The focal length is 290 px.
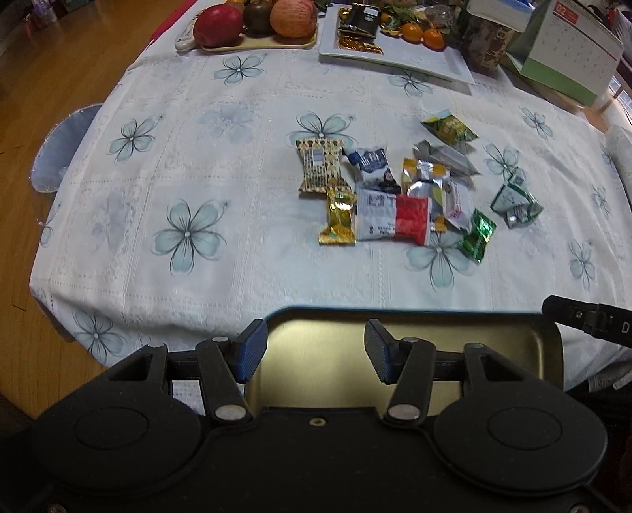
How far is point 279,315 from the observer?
0.228 m

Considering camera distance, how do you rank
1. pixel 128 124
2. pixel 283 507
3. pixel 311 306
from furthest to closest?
pixel 128 124 → pixel 311 306 → pixel 283 507

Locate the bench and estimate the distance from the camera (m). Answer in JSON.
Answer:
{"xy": [197, 130], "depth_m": 0.320}

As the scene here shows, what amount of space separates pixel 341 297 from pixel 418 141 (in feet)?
0.723

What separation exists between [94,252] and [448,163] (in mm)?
413

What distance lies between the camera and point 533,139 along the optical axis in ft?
1.180

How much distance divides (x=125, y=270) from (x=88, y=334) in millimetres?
108

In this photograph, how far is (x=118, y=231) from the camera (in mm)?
273

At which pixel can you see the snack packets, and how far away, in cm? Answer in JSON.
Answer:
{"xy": [395, 193], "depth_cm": 29.4}

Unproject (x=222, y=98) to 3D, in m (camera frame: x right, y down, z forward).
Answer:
(-0.130, -0.213, 0.340)

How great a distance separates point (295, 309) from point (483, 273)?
0.669ft

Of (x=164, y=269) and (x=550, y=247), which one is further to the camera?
(x=550, y=247)

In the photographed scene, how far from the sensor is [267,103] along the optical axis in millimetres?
338

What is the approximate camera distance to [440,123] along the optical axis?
1.065ft

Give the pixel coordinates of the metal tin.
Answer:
(415, 331)

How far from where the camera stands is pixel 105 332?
27.2 centimetres

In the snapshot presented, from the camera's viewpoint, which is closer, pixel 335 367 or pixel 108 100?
pixel 335 367

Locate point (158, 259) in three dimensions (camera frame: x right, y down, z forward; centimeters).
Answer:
(-16.2, 0.2, 26.6)

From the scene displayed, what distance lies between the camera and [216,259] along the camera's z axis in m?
0.270

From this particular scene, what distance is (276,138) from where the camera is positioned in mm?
321
